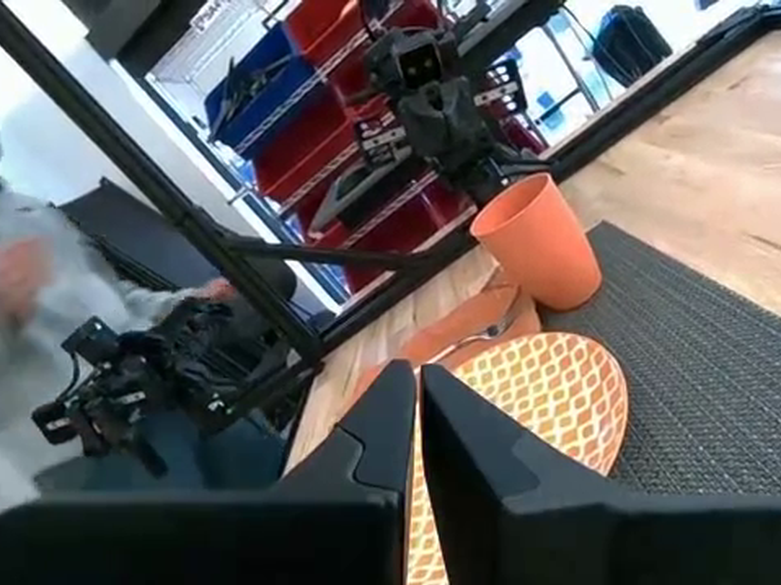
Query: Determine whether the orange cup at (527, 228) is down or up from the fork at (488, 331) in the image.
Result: Up.
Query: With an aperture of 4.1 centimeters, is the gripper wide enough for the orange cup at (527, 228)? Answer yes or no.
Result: No.
